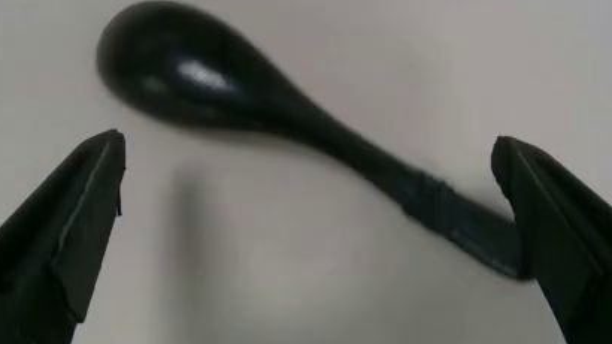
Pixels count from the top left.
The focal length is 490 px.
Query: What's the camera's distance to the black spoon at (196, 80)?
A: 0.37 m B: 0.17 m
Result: B
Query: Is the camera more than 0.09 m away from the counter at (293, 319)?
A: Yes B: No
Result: A
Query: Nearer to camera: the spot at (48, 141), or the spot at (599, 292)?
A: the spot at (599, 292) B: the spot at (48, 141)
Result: A
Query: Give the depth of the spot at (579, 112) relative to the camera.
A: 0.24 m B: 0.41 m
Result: A
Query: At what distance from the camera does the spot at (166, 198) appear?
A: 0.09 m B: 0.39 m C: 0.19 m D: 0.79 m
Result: C
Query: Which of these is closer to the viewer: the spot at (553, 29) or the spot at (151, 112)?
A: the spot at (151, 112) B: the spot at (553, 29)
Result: A
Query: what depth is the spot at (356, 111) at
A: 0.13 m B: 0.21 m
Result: B
